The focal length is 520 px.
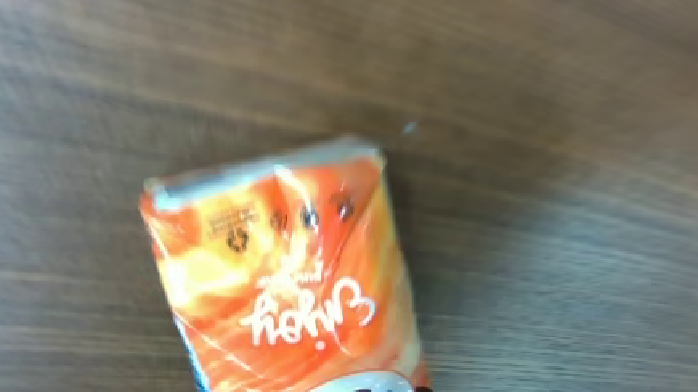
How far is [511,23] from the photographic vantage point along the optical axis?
146 millimetres

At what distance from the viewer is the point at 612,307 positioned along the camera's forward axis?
7.04 inches

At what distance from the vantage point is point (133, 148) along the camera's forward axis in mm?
128

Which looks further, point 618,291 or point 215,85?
point 618,291

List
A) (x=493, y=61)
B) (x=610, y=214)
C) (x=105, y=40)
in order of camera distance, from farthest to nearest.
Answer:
1. (x=610, y=214)
2. (x=493, y=61)
3. (x=105, y=40)

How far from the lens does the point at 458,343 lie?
16.4cm

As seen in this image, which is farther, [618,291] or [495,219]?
[618,291]

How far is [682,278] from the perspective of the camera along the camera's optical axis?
0.186m

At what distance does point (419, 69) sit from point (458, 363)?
0.307ft

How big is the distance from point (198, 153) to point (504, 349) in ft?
0.377

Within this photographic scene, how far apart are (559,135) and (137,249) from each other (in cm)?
12.4

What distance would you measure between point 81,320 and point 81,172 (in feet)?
0.121

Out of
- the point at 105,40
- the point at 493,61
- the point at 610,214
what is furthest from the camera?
the point at 610,214

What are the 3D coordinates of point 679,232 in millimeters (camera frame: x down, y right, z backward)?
(13, 122, -180)

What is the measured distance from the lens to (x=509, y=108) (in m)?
0.151

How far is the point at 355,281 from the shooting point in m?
0.121

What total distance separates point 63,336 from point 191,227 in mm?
50

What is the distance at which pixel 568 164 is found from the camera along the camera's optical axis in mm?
161

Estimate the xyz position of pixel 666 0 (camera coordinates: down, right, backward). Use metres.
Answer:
(-0.061, 0.100, -0.158)

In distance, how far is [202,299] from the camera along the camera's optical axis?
0.378 feet

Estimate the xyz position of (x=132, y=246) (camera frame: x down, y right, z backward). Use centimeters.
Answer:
(1.3, -5.3, -13.2)

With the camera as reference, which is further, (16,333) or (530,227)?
(530,227)
